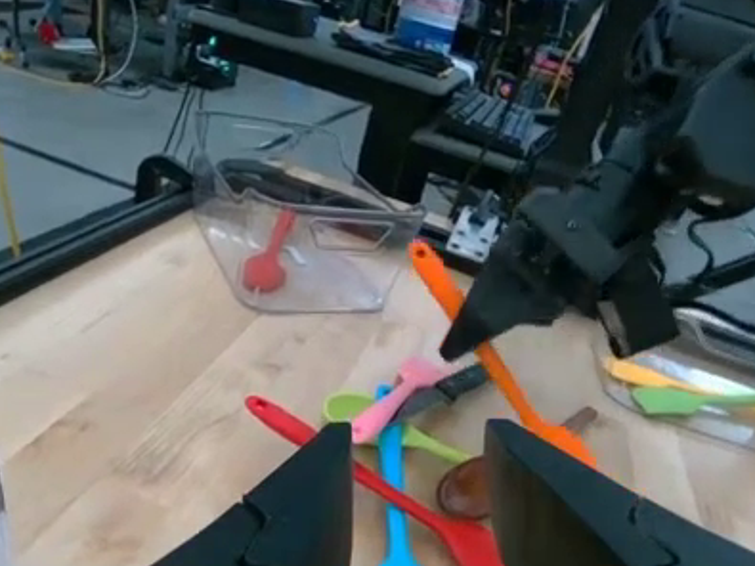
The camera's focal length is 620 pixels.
Question: Exercise: find the lateral displacement from the fingertips to the green spoon located at (341,400). Answer in cm. Reply in plain English.
Answer: It's 2.2 cm to the left.

Question: How far ahead along the tool axis is the green spoon located at (341,400) from the TCP? Answer in cm. Reply in plain English.
Answer: Roughly 30.2 cm.

